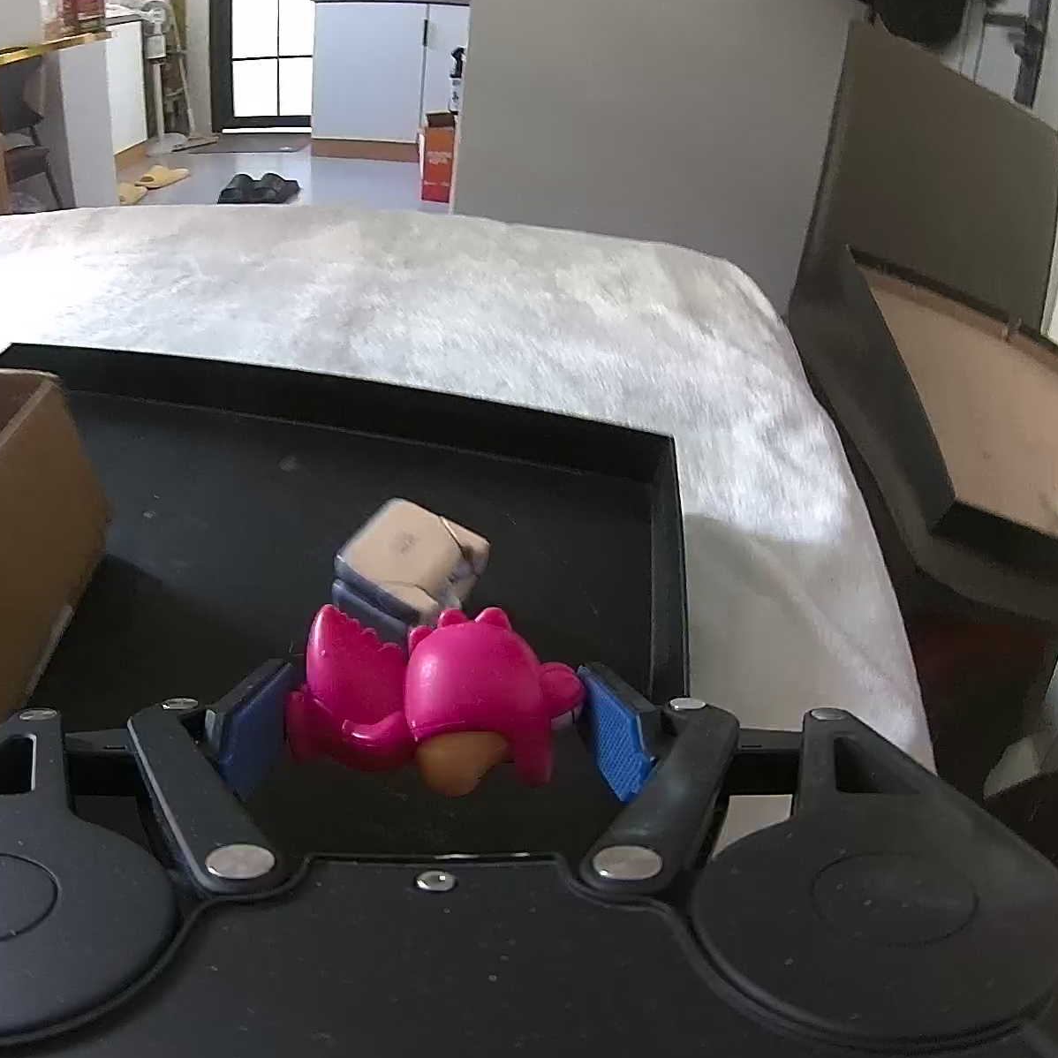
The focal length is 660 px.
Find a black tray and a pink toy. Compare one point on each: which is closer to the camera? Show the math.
Black tray: pixel (669, 551), depth ≈ 25.4 cm
Pink toy: pixel (426, 701), depth ≈ 11.2 cm
Comparison: 11.2 < 25.4
Answer: pink toy
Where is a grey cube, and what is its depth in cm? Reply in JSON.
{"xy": [413, 564], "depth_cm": 22.0}
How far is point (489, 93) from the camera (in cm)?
120.8
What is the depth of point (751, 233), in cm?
130.0
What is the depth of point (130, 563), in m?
0.261
